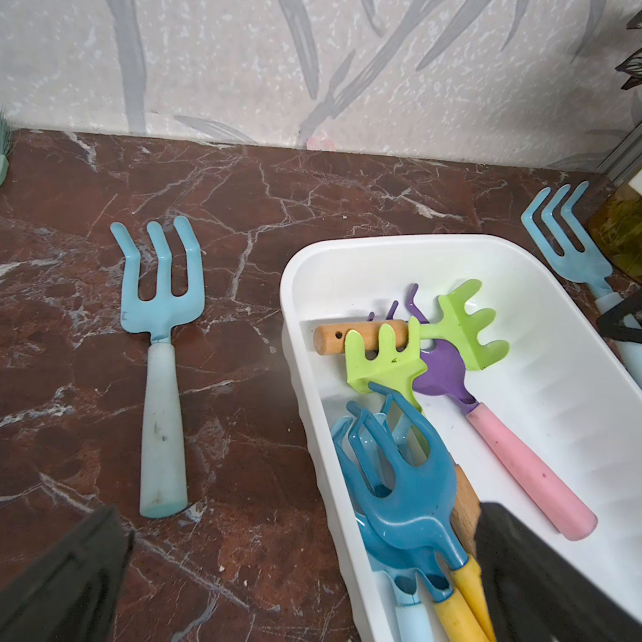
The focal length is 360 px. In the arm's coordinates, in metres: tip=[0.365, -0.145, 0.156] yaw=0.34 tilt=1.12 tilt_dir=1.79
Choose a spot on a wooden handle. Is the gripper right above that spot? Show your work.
Wooden handle: at (330, 335)
Spot straight below the gripper: (239, 567)
Error right in the picture ≈ 0.052 m
Error up in the picture ≈ 0.136 m
Picture right, in the arm's axes = (cos(yaw), sin(yaw)) = (cos(0.34), sin(0.34)) = (0.943, 0.333)
Picture up, in the arm's axes = (-sin(yaw), cos(yaw)) = (-0.333, 0.943)
Move = error right × picture right + error up × picture up = 0.052 × (0.943, 0.333) + 0.136 × (-0.333, 0.943) = (0.004, 0.146) m
New position = tip + move = (0.365, -0.145) + (0.004, 0.146) = (0.369, 0.001) m
Length of the move = √(0.004² + 0.146²) = 0.146 m
Lined up (within 0.02 m)? 0.146 ≥ 0.02, so no
